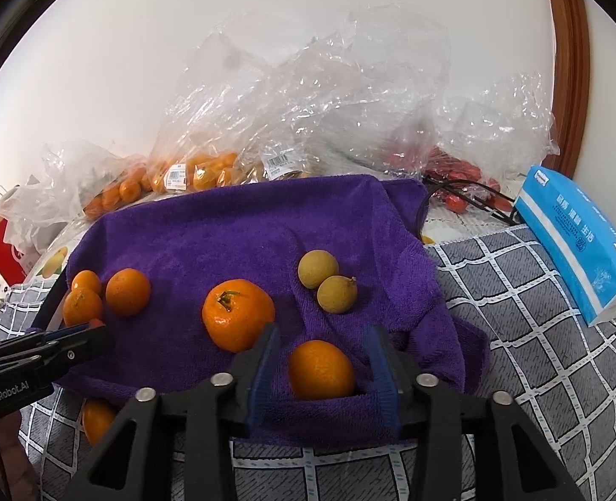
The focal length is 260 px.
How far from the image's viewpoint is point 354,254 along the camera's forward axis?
200 mm

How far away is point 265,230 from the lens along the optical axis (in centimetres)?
23.8

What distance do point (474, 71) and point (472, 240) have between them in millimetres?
309

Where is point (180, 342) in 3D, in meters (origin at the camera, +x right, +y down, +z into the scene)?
(-0.087, 0.060, 0.153)

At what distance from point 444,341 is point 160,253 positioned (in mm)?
250

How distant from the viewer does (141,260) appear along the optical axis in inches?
8.97

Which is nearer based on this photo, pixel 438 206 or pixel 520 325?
pixel 520 325

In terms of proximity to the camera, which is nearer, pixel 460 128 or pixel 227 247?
pixel 227 247

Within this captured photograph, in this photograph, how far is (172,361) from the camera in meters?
0.14

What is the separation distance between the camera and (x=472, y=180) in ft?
0.82

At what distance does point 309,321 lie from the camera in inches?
6.14

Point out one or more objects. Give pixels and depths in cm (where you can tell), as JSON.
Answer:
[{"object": "small orange", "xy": [322, 370], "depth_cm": 10.6}, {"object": "grey checked cloth", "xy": [527, 314], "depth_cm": 13.3}, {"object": "blue tissue pack", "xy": [578, 246]}]

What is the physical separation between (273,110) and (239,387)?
306mm

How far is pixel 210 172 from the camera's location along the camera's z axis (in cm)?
31.2

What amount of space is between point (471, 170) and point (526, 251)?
13.3 centimetres

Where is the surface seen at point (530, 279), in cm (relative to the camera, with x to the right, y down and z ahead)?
(17.6, 2.0, 15.0)

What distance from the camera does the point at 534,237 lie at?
0.18 meters

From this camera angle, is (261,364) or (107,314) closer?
(261,364)
